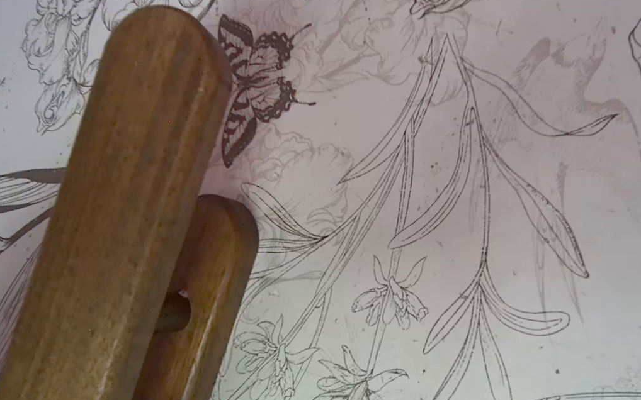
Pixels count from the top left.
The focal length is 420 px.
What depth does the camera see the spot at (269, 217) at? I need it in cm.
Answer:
25.6
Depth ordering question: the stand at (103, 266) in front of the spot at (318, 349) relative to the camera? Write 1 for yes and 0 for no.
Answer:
1
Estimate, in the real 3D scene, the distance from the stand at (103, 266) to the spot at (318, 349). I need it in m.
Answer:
0.108
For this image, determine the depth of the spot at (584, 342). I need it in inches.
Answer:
6.7
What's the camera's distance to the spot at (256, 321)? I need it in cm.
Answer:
24.8
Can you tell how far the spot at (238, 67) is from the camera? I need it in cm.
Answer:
28.4
